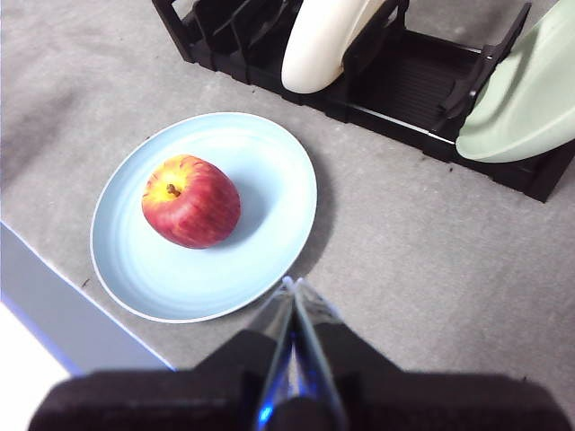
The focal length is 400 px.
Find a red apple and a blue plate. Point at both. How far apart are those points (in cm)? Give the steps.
Red apple: pixel (191, 201), depth ≈ 29.3 cm
Blue plate: pixel (260, 180), depth ≈ 37.3 cm
Offset across the image ≈ 4.8 cm
Depth offset = 37.3 - 29.3 = 8.0 cm
Straight-line distance = √(offset across the image² + depth offset²) = √(4.8² + 8.0²) = 9.3 cm
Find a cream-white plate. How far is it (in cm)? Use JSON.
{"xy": [318, 40], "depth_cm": 27.2}
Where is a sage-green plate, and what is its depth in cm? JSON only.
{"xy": [530, 85], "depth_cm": 33.4}
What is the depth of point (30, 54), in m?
0.546
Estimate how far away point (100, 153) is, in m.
0.433
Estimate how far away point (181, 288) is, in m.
0.334
